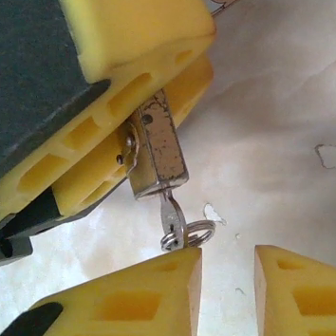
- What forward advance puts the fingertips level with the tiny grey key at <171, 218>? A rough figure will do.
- 1 cm
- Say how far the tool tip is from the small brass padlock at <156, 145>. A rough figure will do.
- 4 cm
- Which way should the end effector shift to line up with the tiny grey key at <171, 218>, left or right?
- left
